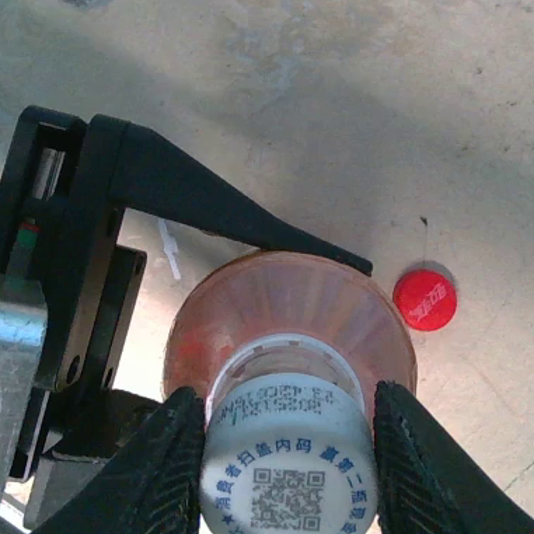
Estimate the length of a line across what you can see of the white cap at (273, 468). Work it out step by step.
Actual span ~ 2.8 cm
Endpoints: (202, 468), (374, 468)
Span in the image = 374 - 202 = 172 px
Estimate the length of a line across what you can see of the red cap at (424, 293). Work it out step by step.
Actual span ~ 2.9 cm
Endpoints: (424, 269), (424, 330)
Span in the image = 330 - 269 = 61 px
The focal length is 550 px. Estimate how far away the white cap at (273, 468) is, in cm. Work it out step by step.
Depth = focal length * actual span / span in the image = 550 * 2.8 / 172 = 9.0 cm
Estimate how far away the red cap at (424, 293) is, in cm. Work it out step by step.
Depth = focal length * actual span / span in the image = 550 * 2.9 / 61 = 26.1 cm
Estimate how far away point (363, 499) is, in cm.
8.9
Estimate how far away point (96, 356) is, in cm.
17.7
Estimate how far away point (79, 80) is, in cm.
29.0
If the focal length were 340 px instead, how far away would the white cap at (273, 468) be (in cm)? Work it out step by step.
Depth = focal length * actual span / span in the image = 340 * 2.8 / 172 = 5.5 cm
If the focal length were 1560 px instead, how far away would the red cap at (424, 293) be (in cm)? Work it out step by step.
Depth = focal length * actual span / span in the image = 1560 * 2.9 / 61 = 74.2 cm
